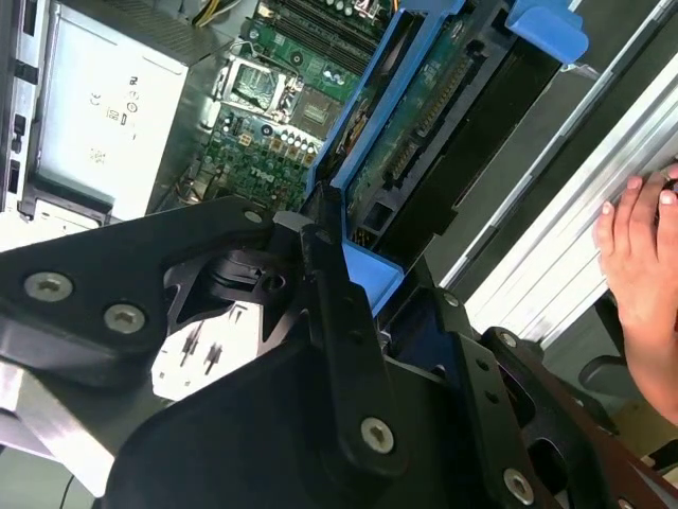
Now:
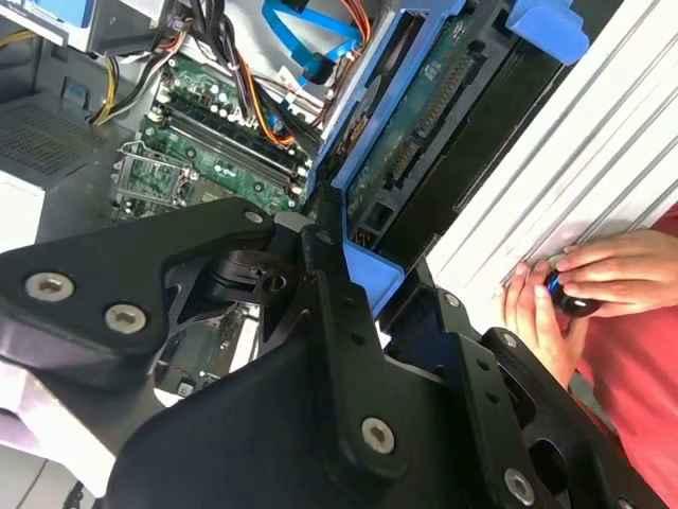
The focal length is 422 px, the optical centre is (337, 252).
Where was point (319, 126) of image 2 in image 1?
hidden
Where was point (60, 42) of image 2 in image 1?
out of view
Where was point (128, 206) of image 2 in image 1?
[227, 123]
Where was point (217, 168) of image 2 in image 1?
[326, 74]
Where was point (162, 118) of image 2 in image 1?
[272, 14]
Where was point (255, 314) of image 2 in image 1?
hidden
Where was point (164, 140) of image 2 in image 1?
[269, 44]
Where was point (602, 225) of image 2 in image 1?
out of view
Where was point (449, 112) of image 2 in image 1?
moved
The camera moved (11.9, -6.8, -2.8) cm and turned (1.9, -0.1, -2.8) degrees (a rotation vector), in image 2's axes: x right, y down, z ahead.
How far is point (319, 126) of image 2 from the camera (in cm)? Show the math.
Match in image 1: hidden, so can't triangulate
Depth ≈ 35.9 cm
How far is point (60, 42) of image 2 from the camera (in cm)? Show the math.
Match in image 1: out of view, so can't triangulate
Depth ≈ 23.8 cm
